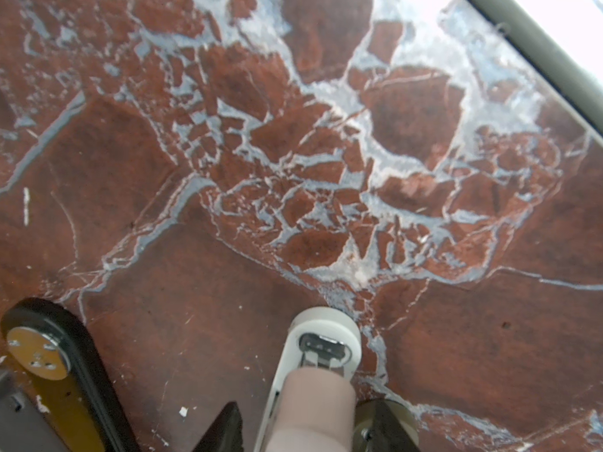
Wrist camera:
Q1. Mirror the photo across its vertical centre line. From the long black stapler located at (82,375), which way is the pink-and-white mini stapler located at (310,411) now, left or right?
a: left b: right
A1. a: left

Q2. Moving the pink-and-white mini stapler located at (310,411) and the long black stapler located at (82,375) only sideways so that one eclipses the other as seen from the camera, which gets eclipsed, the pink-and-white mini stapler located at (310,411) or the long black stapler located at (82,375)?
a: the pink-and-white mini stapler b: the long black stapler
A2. b: the long black stapler

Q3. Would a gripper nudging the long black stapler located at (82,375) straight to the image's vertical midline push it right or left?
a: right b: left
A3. a: right

